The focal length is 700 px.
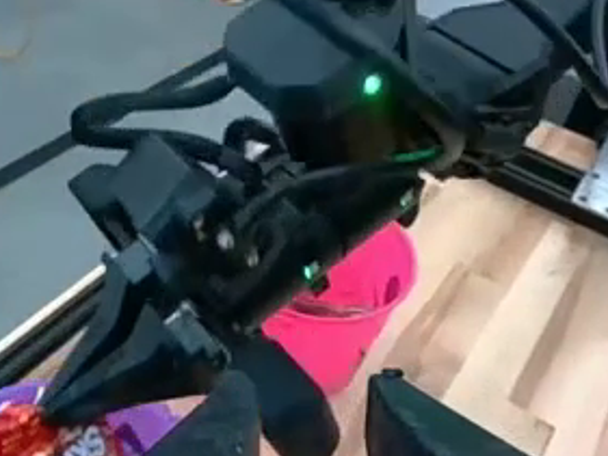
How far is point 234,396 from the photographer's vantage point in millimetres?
95

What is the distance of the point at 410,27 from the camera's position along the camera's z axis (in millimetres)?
288

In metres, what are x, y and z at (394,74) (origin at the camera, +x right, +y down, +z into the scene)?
(0.034, -0.058, 0.275)

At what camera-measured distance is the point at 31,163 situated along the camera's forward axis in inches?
81.01

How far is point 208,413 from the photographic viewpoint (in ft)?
0.285

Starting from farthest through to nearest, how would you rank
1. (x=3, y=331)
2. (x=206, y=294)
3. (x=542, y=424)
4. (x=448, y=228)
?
1. (x=3, y=331)
2. (x=448, y=228)
3. (x=542, y=424)
4. (x=206, y=294)

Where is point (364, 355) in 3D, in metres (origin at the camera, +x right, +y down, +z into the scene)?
(0.046, 0.100, 0.545)

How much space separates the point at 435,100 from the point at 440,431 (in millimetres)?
232

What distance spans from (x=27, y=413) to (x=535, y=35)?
30.9 centimetres

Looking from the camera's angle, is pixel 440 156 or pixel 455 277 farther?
pixel 455 277

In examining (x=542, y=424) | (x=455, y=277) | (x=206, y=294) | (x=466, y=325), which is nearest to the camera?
(x=206, y=294)

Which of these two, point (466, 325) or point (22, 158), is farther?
point (22, 158)

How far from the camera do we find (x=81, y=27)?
2737 mm

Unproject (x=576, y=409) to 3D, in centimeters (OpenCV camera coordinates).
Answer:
(22.6, 15.2, 59.2)

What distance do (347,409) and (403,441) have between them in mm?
482

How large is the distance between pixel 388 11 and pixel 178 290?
0.464 feet

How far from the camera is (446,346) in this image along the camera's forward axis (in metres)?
0.620

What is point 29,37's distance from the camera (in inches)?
103.26

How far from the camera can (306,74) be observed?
265 mm

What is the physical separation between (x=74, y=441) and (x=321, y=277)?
0.455 ft

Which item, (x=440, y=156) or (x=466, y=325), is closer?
(x=440, y=156)

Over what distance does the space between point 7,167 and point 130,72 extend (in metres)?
0.686

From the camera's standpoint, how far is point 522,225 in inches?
30.22
